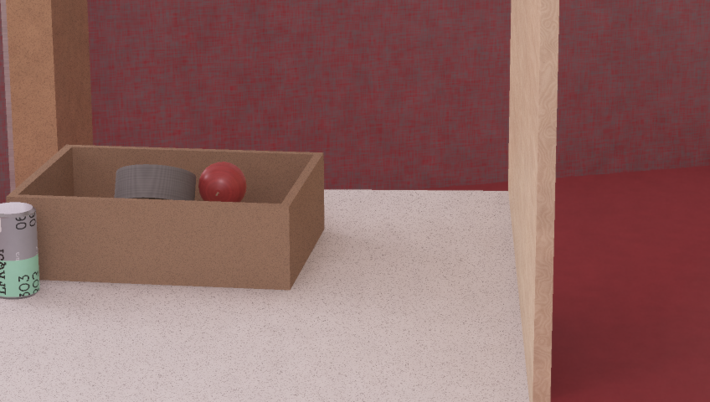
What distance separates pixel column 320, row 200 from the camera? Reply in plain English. The z-distance from the camera to pixel column 320, row 200 is 3.04 metres.
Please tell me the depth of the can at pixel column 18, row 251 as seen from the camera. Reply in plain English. Seen from the camera, the can at pixel column 18, row 251 lies at a depth of 2.76 metres.
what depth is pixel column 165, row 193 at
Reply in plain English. The photo places pixel column 165, row 193 at a depth of 2.84 metres.
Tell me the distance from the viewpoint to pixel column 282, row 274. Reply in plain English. By my estimate, pixel column 282, row 274 is 2.80 metres from the camera.
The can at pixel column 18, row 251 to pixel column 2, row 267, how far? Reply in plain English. Taking depth into account, the can at pixel column 18, row 251 and pixel column 2, row 267 are 0.03 metres apart.
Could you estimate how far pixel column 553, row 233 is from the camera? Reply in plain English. The estimated depth of pixel column 553, row 233 from the camera is 2.26 metres.
